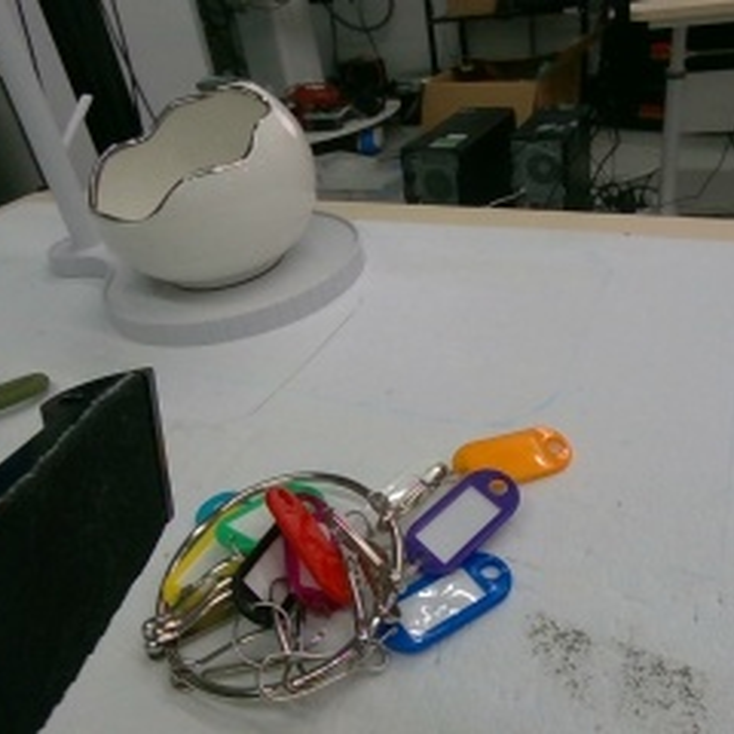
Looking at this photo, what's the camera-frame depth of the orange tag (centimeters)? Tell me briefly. Around 25.6 cm.
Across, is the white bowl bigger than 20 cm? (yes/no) no
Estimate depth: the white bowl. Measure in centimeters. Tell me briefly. The white bowl sits about 34.0 cm away.
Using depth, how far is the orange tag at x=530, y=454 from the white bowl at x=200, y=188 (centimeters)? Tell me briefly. My estimate is 21.5 cm.
